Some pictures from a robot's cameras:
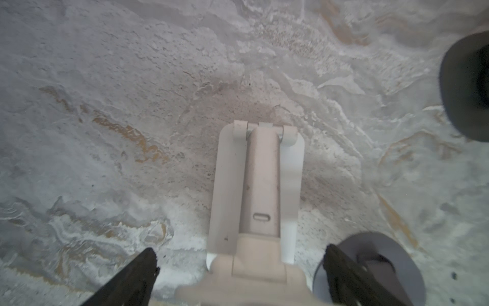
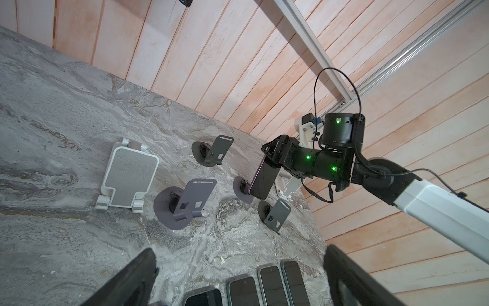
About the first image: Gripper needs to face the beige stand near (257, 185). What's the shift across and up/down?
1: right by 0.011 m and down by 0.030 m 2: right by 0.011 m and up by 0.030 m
2: right by 0.011 m and up by 0.030 m
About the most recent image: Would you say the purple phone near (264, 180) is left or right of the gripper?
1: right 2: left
1: right
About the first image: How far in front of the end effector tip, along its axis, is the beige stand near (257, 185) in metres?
0.021 m
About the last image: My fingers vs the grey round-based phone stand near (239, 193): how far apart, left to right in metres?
right by 0.006 m
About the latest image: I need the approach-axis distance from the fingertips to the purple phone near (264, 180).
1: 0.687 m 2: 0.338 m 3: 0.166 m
2: 0.338 m
